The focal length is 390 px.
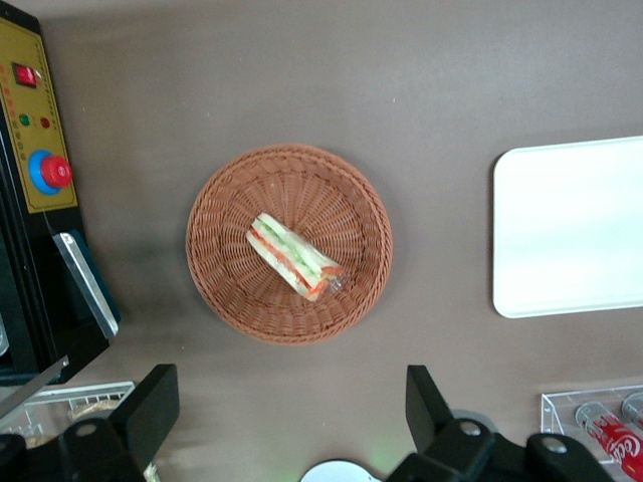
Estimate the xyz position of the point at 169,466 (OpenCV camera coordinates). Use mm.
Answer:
(-288, 410, 720)

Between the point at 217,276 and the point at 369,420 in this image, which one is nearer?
the point at 217,276

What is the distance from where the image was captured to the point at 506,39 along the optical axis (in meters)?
0.534

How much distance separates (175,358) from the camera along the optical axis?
2.179 feet

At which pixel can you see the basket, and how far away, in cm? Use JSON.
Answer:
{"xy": [231, 212], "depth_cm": 58.4}

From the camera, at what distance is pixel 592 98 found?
1.809 ft

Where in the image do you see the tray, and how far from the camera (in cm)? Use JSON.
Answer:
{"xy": [573, 227], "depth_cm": 59.5}

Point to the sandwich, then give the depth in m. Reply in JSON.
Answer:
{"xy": [295, 254], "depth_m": 0.513}

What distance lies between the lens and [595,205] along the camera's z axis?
1.925ft

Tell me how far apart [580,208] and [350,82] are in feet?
1.295

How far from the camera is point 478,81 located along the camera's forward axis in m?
0.548

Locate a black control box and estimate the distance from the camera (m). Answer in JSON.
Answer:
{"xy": [29, 180], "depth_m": 0.477}

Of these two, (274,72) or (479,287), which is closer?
(274,72)

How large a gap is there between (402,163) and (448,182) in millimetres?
76

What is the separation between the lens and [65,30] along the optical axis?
1.768ft

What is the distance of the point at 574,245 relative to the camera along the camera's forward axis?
0.603 metres

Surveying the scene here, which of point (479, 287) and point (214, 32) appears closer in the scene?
point (214, 32)

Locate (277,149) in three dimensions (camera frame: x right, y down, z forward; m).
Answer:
(-0.062, -0.129, 0.518)

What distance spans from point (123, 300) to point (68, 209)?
6.65 inches

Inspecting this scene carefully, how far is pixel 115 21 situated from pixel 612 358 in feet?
3.053

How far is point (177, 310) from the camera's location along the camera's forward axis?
0.641 m
